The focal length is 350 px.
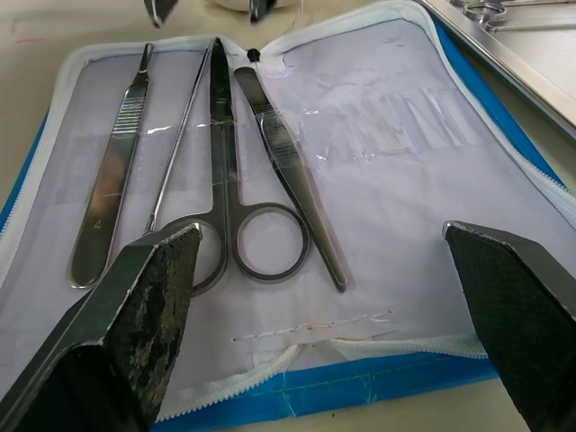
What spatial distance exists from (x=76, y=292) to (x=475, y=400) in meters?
0.107

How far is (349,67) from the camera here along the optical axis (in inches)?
6.05

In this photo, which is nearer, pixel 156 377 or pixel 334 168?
pixel 156 377

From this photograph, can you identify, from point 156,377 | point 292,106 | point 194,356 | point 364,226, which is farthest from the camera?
point 292,106

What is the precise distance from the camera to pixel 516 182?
11.3 cm

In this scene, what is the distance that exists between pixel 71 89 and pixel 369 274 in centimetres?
15.0

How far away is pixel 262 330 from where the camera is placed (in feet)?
0.302

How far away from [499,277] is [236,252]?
69 millimetres

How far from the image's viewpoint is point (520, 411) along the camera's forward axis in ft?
0.221

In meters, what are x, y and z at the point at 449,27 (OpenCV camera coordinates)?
(0.080, -0.092, 0.174)

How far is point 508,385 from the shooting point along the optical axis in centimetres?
7.2

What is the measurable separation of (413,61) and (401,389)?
131 millimetres

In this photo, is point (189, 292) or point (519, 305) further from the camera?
point (189, 292)

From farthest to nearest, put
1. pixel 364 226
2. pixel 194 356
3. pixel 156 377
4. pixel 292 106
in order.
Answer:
pixel 292 106 > pixel 364 226 > pixel 194 356 > pixel 156 377

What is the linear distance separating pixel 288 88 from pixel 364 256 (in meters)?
0.084

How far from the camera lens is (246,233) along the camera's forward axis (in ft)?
0.367

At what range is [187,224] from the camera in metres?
0.098

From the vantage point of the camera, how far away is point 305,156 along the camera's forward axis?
12.7cm

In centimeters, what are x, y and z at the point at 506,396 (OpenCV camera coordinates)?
(4.8, 4.1, 7.7)

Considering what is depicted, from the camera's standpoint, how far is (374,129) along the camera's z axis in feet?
0.428

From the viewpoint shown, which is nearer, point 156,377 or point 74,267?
point 156,377

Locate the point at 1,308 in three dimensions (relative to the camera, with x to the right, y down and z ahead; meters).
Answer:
(-0.084, 0.028, 0.102)

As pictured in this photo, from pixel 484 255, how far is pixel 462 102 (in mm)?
80
